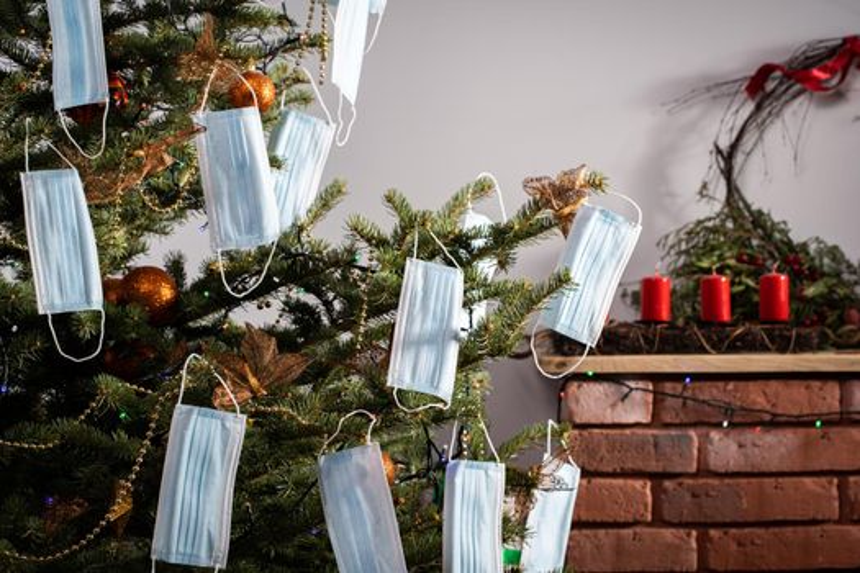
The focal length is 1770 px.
- range to the red candle at (774, 298): 2.04 m
- longest side of the red candle at (774, 298): 0.06 m
- width of the red candle at (774, 298) in scene: 0.03 m
- camera range to the red brick at (749, 398): 2.09 m
- the red brick at (749, 398) span: 0.22 m
